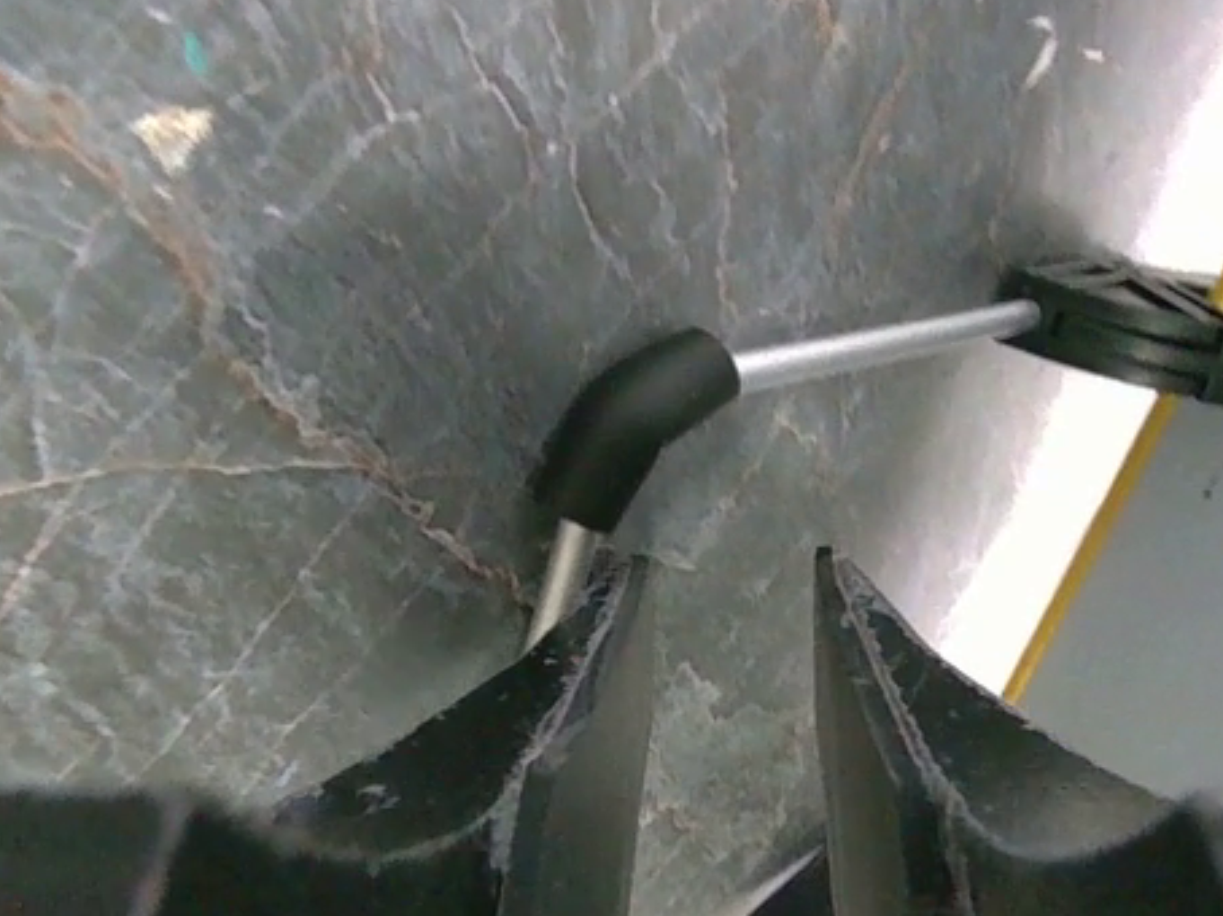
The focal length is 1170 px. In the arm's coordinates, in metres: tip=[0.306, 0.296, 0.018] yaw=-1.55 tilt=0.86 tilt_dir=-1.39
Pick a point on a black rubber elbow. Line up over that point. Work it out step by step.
Black rubber elbow: pixel (672, 381)
Going straight down, the gripper lands at: (663, 538)
Gap right in the picture ≈ -0.002 m
Gap up in the picture ≈ 0.031 m
Picture right, in the arm's axes = (cos(yaw), sin(yaw)) = (cos(-1.55), sin(-1.55)) = (0.021, -1.000)
Picture up, in the arm's axes = (-sin(yaw), cos(yaw)) = (1.000, 0.021)
Move = gap right × picture right + gap up × picture up = -0.002 × (0.021, -1.000) + 0.031 × (1.000, 0.021) = (0.031, 0.003) m
Target = tip + move = (0.306, 0.296) + (0.031, 0.003) = (0.337, 0.299) m
Length of the move = √(0.031² + 0.003²) = 0.031 m
Lined up before moving (within 0.02 m)? 0.031 ≥ 0.02, so no
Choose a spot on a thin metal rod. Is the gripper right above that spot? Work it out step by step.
Thin metal rod: pixel (814, 359)
Going straight down, the gripper lands at: (663, 538)
Gap right in the picture ≈ 0.027 m
Gap up in the picture ≈ 0.014 m
Picture right, in the arm's axes = (cos(yaw), sin(yaw)) = (cos(-1.55), sin(-1.55)) = (0.021, -1.000)
Picture up, in the arm's axes = (-sin(yaw), cos(yaw)) = (1.000, 0.021)
Move = gap right × picture right + gap up × picture up = 0.027 × (0.021, -1.000) + 0.014 × (1.000, 0.021) = (0.015, -0.027) m
Target = tip + move = (0.306, 0.296) + (0.015, -0.027) = (0.321, 0.269) m
Length of the move = √(0.015² + (-0.027)²) = 0.031 m
Lined up (within 0.02 m)? 0.031 ≥ 0.02, so no
